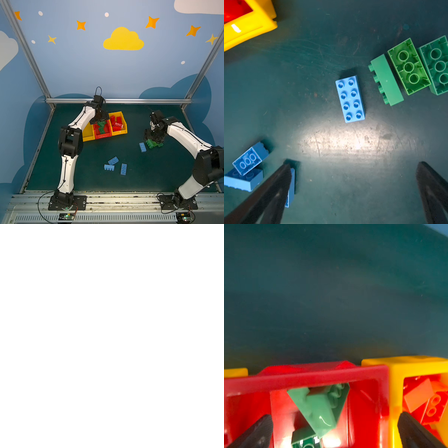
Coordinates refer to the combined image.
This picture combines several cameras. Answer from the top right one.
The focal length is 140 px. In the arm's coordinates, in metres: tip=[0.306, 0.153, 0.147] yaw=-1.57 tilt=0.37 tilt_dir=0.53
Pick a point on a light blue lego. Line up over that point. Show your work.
Light blue lego: at (350, 99)
Where the gripper would land: (360, 119)
Offset right in the image: about -0.017 m
Offset up in the image: about 0.027 m
Image right, in the arm's axes = (cos(yaw), sin(yaw)) = (cos(-1.57), sin(-1.57)) = (0.001, -1.000)
Image up, in the arm's axes = (-sin(yaw), cos(yaw)) = (1.000, 0.001)
Move = offset right * image right + offset up * image up = -0.017 * (0.001, -1.000) + 0.027 * (1.000, 0.001) = (0.027, 0.017) m
Goal = tip + move = (0.306, 0.153) + (0.027, 0.017) = (0.333, 0.170) m
Length of the move = sqrt(0.027^2 + 0.017^2) = 0.032 m
Lined up already (within 0.02 m)? 0.032 >= 0.02, so no
